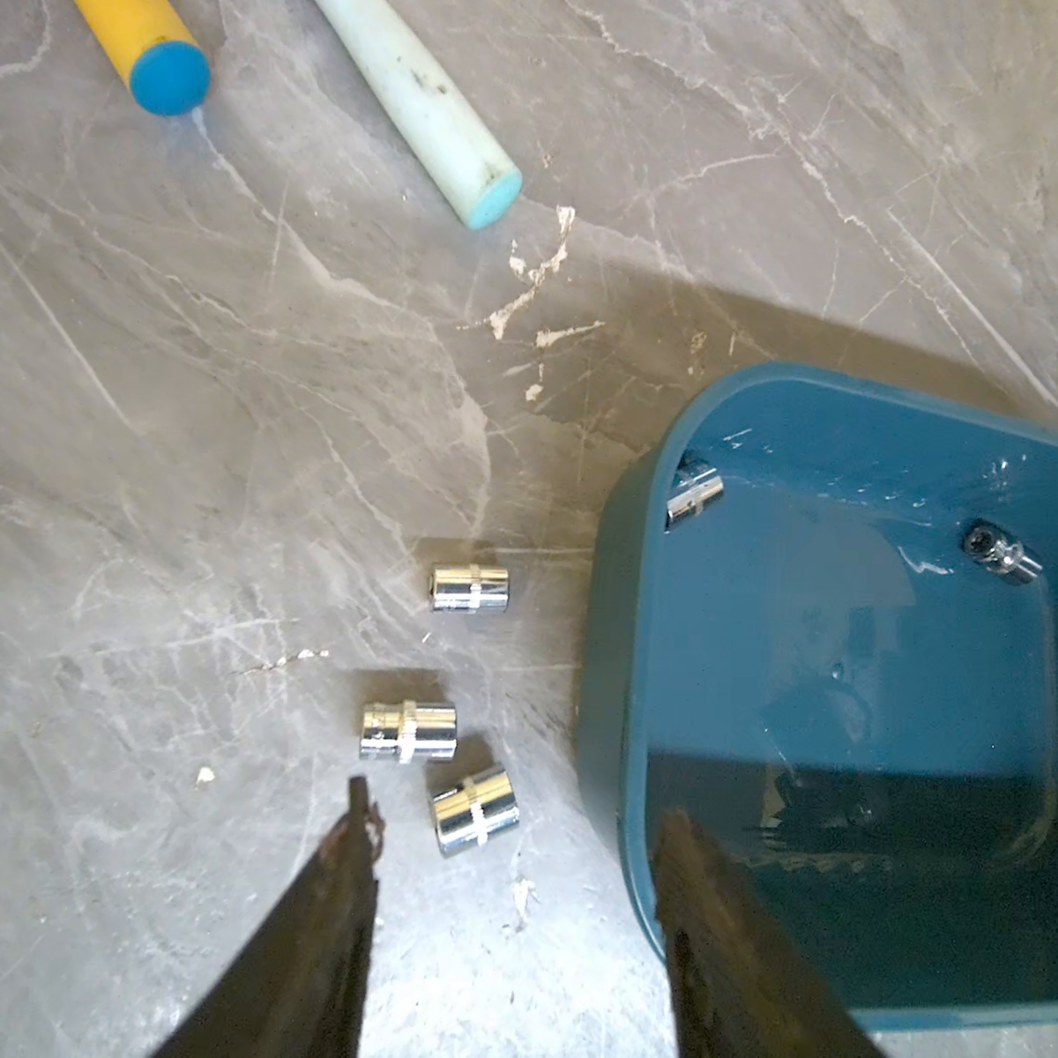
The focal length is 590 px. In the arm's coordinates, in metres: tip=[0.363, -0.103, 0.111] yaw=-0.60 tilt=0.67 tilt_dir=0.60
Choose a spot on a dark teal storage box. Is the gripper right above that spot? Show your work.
Dark teal storage box: at (966, 758)
Where the gripper would land: (427, 736)
Error right in the picture ≈ 0.228 m
Error up in the picture ≈ -0.023 m
Picture right, in the arm's axes = (cos(yaw), sin(yaw)) = (cos(-0.60), sin(-0.60)) = (0.825, -0.565)
Picture up, in the arm's axes = (-sin(yaw), cos(yaw)) = (0.565, 0.825)
Move = error right × picture right + error up × picture up = 0.228 × (0.825, -0.565) + (-0.023) × (0.565, 0.825) = (0.175, -0.148) m
Goal = tip + move = (0.363, -0.103) + (0.175, -0.148) = (0.538, -0.251) m
Distance to move = √(0.175² + (-0.148)²) = 0.229 m
Lined up (within 0.02 m)? 0.229 ≥ 0.02, so no
